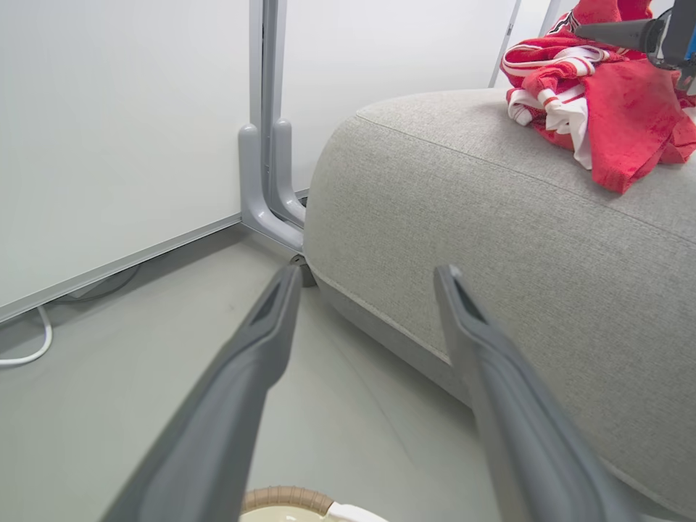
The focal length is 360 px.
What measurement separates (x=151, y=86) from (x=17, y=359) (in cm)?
39.0

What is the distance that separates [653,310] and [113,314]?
2.164ft

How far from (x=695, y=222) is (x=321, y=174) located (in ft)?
1.201

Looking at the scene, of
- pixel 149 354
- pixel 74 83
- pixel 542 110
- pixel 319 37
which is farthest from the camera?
pixel 319 37

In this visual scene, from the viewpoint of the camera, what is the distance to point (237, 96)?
56.1 centimetres

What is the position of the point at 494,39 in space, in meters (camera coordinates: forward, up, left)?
(1.178, 0.791, -0.523)

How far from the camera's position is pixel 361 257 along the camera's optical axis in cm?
42.4

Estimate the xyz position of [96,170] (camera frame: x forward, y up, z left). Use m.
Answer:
(0.454, 0.113, 0.311)

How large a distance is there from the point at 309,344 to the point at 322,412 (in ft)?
0.367

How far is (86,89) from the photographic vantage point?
0.405 metres

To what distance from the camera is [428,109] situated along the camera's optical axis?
38.6 centimetres

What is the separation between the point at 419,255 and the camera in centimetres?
36.4

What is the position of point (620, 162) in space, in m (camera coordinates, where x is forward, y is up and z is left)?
(0.245, 0.075, -0.208)

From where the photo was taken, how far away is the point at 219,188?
24.33 inches

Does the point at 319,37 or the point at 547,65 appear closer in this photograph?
the point at 547,65

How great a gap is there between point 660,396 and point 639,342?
0.049m

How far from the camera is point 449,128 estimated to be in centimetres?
35.0

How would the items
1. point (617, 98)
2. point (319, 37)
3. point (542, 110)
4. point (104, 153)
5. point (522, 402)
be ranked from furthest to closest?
point (319, 37), point (104, 153), point (542, 110), point (617, 98), point (522, 402)

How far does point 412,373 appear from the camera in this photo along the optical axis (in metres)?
0.523

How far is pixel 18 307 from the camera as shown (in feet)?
1.496

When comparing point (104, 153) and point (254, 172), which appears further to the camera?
point (254, 172)

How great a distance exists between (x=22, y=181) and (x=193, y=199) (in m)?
0.218
